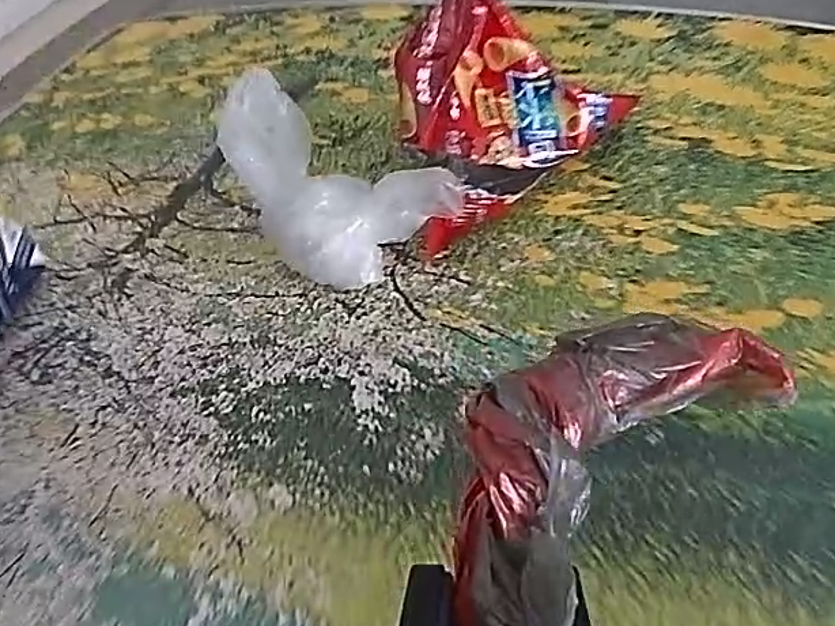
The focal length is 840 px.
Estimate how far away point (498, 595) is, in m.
0.103
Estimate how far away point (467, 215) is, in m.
0.252
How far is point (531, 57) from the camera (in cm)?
26.0
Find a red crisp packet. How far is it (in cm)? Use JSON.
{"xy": [484, 105], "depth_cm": 26.2}
